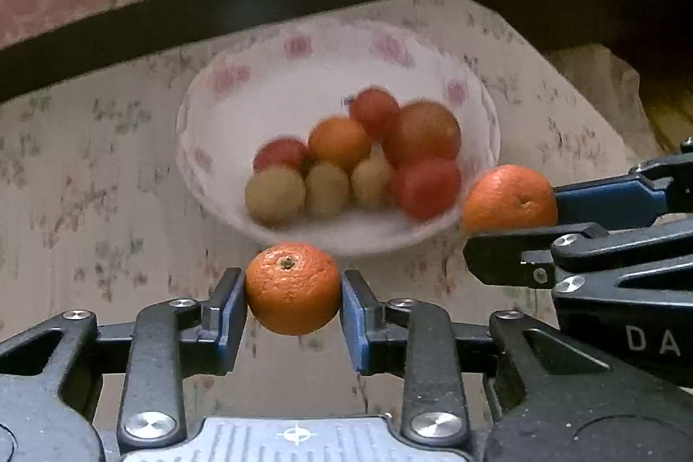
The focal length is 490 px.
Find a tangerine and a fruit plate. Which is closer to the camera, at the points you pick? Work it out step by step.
Tangerine: at (291, 280), depth ≈ 14.2 cm
Fruit plate: at (295, 75), depth ≈ 32.2 cm
Comparison: 14.2 < 32.2
Closer to the camera: tangerine
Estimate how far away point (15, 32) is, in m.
0.305
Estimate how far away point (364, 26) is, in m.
0.322
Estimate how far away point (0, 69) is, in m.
0.318
